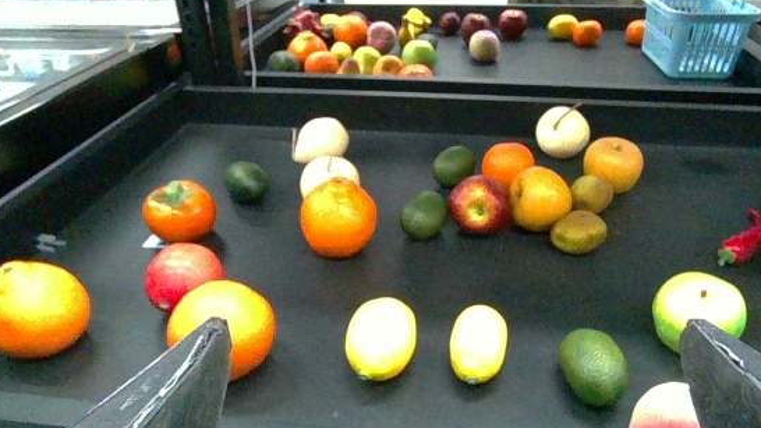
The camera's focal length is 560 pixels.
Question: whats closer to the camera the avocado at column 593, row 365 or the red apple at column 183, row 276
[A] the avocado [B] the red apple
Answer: [A] the avocado

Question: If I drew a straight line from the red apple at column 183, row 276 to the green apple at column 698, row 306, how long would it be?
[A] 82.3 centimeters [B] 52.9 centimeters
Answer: [B] 52.9 centimeters

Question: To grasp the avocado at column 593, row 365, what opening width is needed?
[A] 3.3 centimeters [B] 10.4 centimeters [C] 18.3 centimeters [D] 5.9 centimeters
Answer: [D] 5.9 centimeters

